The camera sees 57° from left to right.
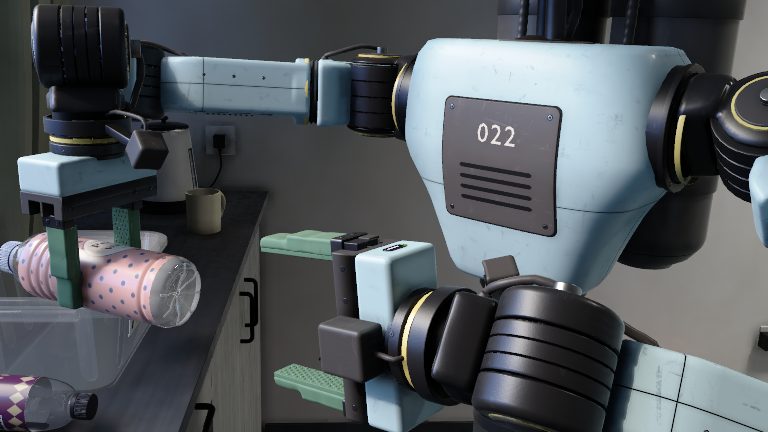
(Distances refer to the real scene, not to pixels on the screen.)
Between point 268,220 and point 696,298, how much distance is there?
139.4cm

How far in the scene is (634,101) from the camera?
2.157 ft

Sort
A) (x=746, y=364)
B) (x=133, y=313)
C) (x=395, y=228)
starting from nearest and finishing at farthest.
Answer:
(x=133, y=313) < (x=395, y=228) < (x=746, y=364)

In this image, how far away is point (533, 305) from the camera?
36.3 centimetres

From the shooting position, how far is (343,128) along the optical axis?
2069 mm

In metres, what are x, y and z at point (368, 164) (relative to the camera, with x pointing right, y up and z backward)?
(-0.046, 0.153, -2.102)

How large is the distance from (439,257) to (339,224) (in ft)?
1.07

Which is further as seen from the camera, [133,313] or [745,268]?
[745,268]

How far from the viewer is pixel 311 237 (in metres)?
0.47

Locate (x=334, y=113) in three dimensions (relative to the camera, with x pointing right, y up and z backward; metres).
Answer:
(-0.063, 0.131, -0.904)

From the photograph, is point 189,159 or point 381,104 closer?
point 381,104

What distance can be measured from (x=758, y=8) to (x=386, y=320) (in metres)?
2.09

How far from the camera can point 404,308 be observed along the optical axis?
41.5cm

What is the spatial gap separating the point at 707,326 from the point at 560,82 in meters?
1.93

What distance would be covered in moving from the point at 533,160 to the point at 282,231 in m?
1.50

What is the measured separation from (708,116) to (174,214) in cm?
143.5

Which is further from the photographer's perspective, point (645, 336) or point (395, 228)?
point (395, 228)

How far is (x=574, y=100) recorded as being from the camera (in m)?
0.68

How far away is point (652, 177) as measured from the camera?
68.1cm

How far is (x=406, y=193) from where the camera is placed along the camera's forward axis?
7.000 feet

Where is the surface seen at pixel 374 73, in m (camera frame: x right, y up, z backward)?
(-0.012, 0.179, -0.891)

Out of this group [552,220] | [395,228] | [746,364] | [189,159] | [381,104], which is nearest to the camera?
[552,220]

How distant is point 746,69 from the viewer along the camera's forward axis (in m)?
2.11
